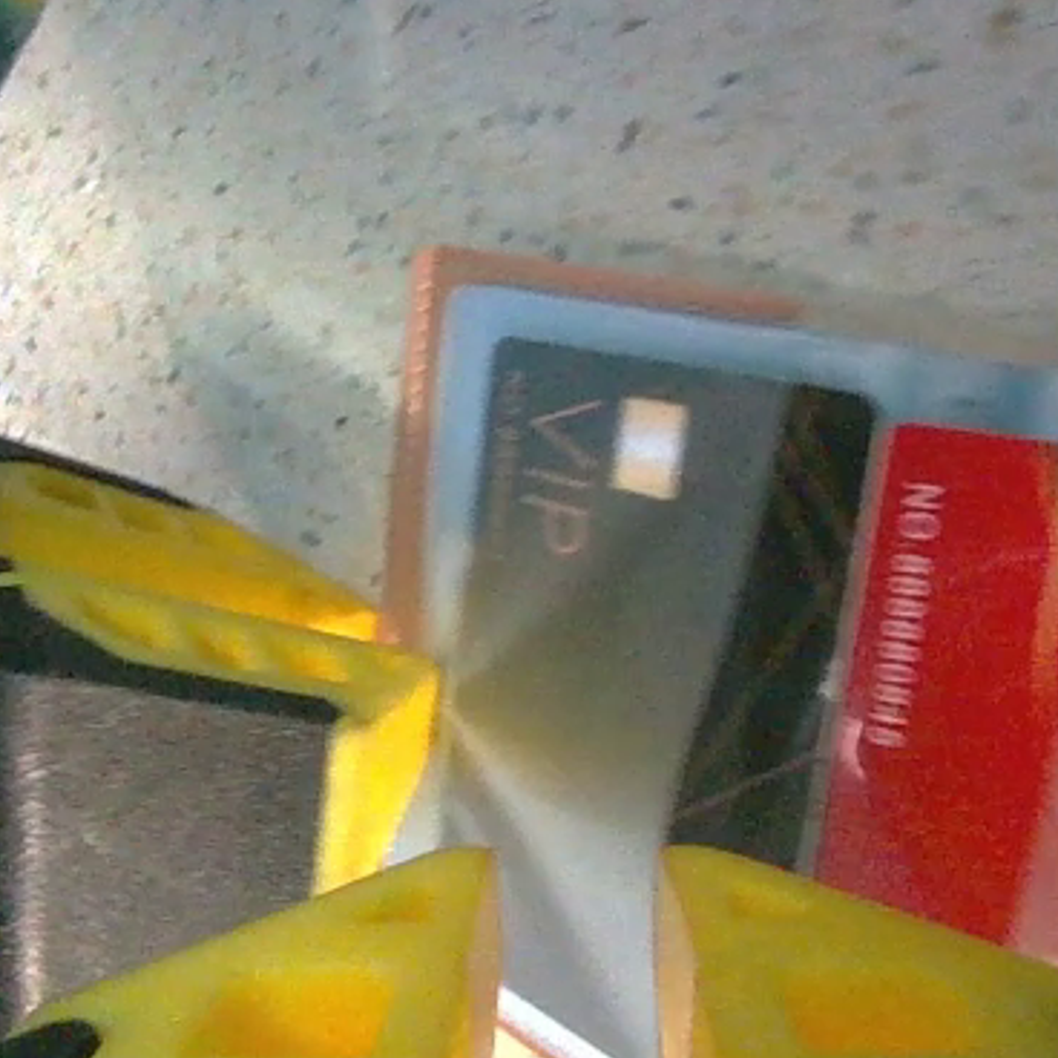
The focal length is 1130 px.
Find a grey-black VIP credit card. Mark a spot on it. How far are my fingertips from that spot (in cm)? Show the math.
Where the fingertips would meet: at (575, 903), depth ≈ 9.3 cm
Grey-black VIP credit card: at (665, 510), depth ≈ 13.0 cm
Ahead = object depth - fingertip depth = 13.0 - 9.3 = 3.7 cm
Right of the fingertips ≈ 1.1 cm
Down from the fingertips ≈ -3.2 cm
Total distance = sqrt(ahead^2 + right^2 + down^2) = sqrt(3.7^2 + 1.1^2 + (-3.2)^2) = 5.0 cm
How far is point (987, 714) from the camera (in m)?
0.108
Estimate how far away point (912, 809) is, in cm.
11.3
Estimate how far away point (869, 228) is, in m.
0.126
